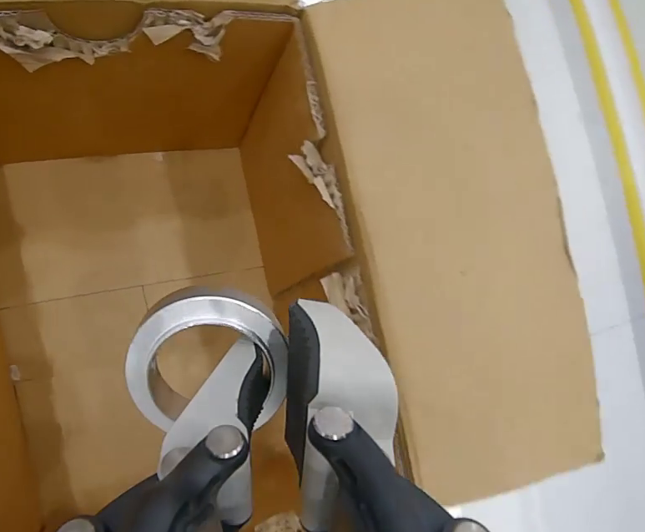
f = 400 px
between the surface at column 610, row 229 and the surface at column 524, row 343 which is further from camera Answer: the surface at column 610, row 229
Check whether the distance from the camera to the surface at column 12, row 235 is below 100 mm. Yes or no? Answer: no
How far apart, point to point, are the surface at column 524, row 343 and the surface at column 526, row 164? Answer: around 106 mm
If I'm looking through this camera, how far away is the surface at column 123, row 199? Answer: around 336 mm
